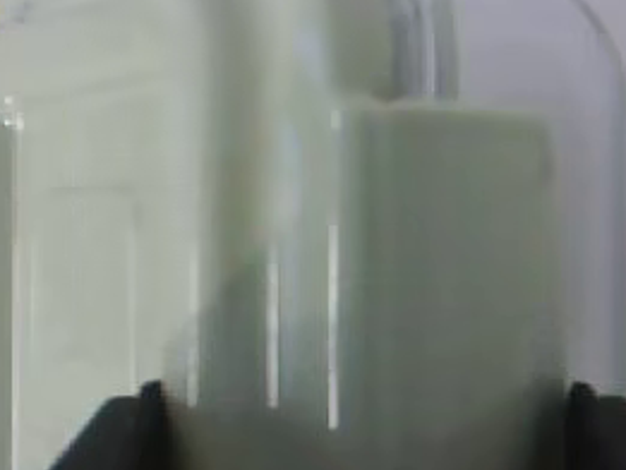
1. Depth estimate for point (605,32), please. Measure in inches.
Approximately 6.3 in
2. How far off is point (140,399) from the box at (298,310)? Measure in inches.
Approximately 0.8 in
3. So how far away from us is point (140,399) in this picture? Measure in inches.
Approximately 4.5 in
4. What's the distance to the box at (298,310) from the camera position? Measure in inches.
Approximately 4.0 in
